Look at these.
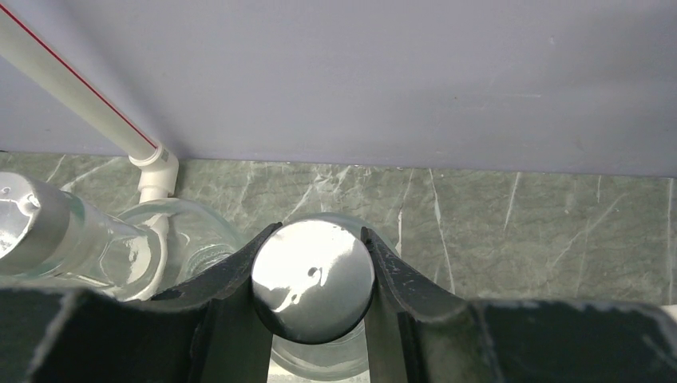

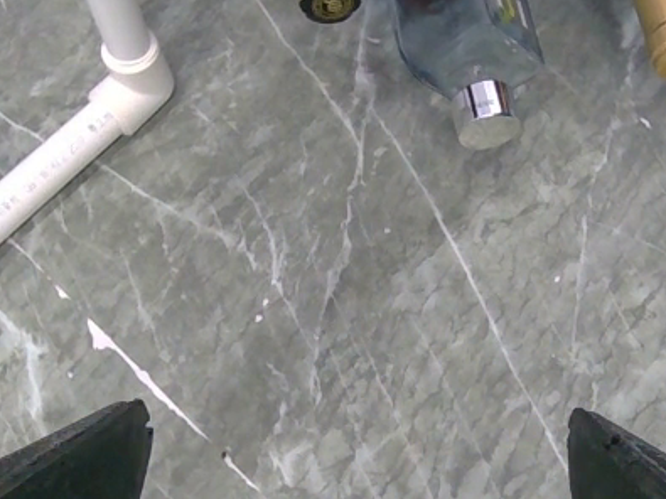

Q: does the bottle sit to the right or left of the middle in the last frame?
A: right
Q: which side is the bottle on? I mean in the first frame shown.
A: left
